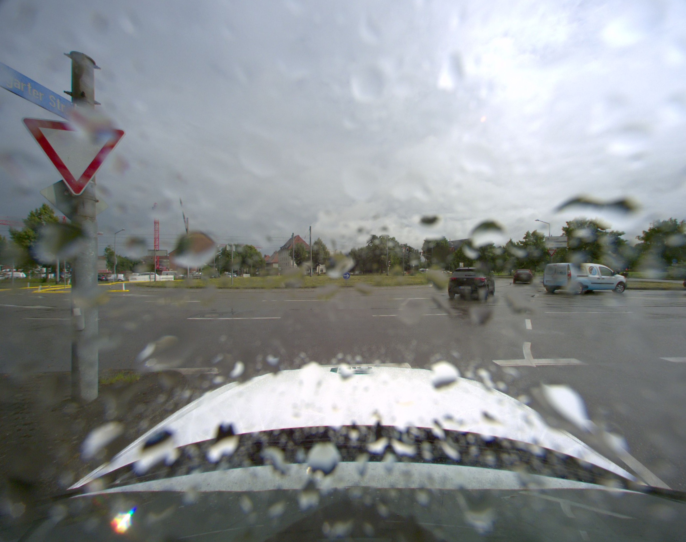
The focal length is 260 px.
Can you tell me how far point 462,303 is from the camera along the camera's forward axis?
39.6 feet

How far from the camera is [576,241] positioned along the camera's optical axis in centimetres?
3959

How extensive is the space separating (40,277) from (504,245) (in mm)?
99101

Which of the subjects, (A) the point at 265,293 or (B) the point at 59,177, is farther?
(A) the point at 265,293

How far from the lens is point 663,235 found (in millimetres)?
50260

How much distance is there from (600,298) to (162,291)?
25824 millimetres

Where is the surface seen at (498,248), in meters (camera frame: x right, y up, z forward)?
(34.24, 4.77, 58.32)

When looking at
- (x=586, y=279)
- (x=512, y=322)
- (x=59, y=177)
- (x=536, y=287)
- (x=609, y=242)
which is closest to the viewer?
(x=59, y=177)

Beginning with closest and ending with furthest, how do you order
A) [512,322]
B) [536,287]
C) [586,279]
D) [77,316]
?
[512,322]
[77,316]
[586,279]
[536,287]

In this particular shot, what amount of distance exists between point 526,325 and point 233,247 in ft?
64.1

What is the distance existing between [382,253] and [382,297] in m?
65.1

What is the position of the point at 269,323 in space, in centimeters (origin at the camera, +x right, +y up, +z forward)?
(-219, -148, 715)

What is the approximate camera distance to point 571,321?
730cm

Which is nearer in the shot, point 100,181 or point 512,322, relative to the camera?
point 100,181

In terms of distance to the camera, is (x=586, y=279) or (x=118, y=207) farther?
(x=586, y=279)

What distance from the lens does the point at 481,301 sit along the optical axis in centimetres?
1164

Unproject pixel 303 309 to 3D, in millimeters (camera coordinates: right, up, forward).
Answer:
(-1650, -1471, 9525)

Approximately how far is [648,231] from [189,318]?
7937cm

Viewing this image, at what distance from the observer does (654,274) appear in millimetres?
42444

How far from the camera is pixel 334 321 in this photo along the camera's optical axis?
739 cm

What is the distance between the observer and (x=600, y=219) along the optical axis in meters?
38.4

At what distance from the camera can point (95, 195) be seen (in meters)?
2.89

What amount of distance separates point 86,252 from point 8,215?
72.9 metres
